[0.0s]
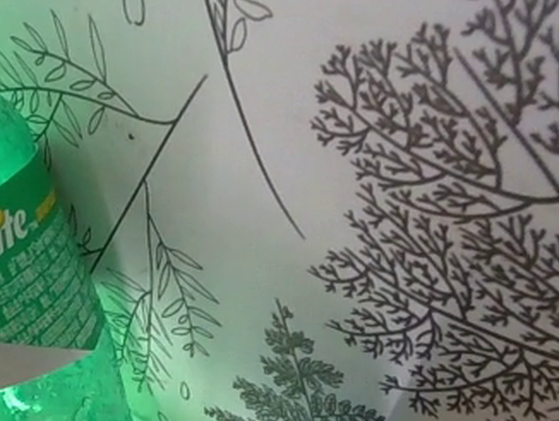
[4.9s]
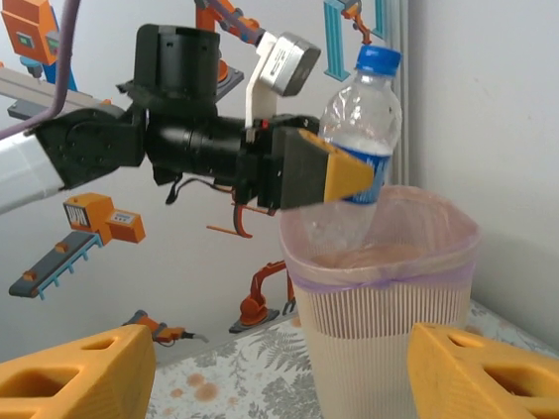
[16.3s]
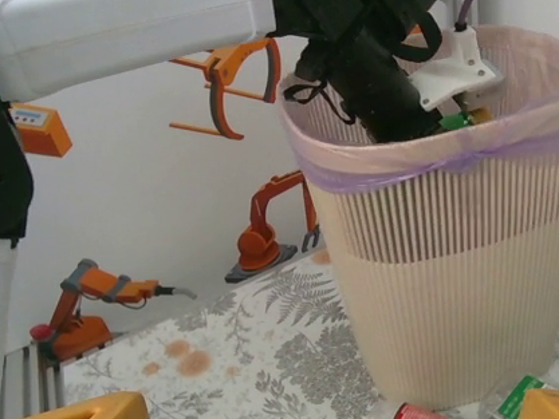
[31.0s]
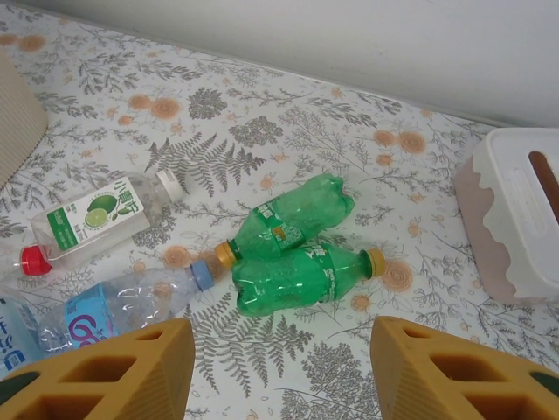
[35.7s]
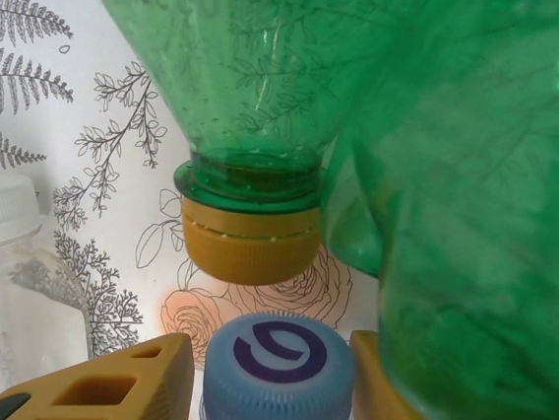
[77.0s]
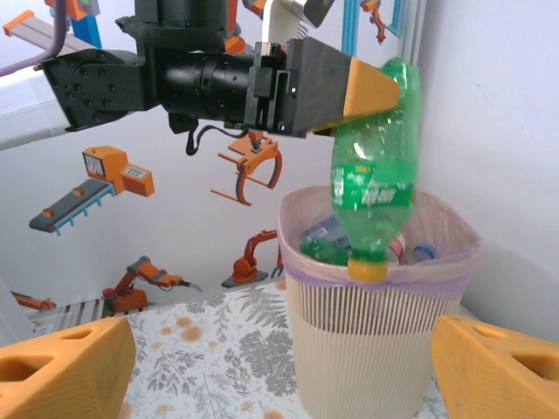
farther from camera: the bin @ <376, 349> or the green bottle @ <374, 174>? the bin
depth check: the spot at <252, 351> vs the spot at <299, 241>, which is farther the spot at <252, 351>
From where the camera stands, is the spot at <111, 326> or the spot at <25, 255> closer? the spot at <111, 326>
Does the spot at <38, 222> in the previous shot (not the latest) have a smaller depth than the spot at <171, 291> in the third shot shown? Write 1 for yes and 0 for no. 1
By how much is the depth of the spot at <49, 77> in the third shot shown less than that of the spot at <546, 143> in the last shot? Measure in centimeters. 25.4 cm
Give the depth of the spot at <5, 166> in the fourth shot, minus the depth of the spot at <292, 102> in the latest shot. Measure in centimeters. 18.7 cm
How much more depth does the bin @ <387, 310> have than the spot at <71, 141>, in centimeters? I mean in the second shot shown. about 14.8 cm
